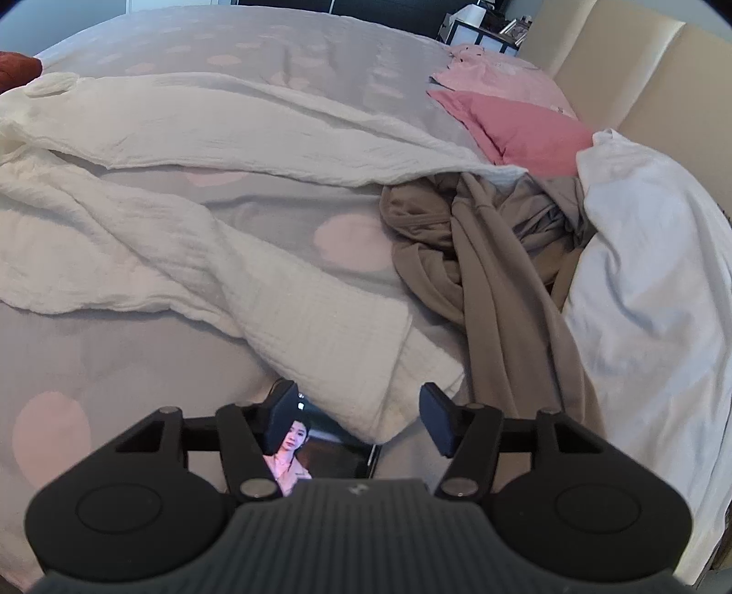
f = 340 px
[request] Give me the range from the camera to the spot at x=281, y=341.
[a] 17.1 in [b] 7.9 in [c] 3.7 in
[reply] [b]
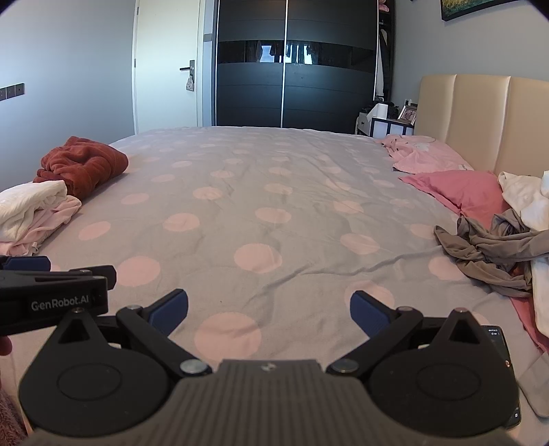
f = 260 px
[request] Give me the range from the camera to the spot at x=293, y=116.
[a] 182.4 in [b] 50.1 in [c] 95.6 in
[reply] [c]
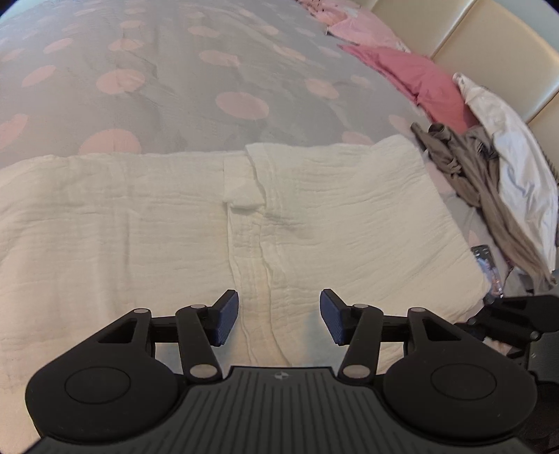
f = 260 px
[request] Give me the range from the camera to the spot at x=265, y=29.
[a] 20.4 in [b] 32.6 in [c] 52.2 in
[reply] [a]
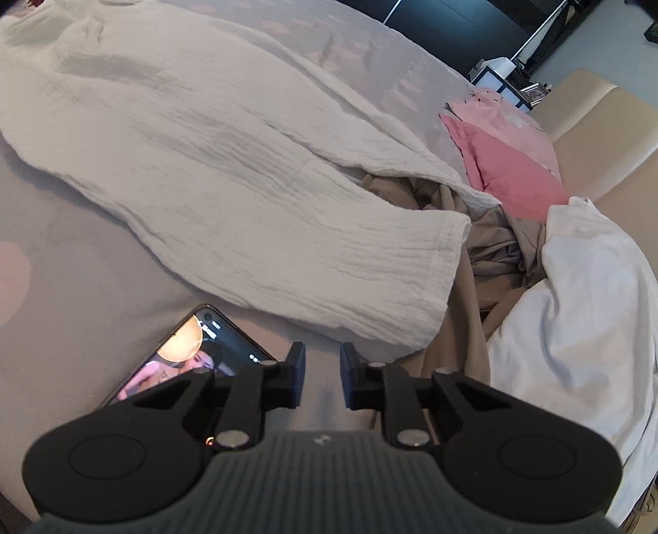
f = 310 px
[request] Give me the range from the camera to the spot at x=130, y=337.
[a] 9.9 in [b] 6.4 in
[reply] [b]
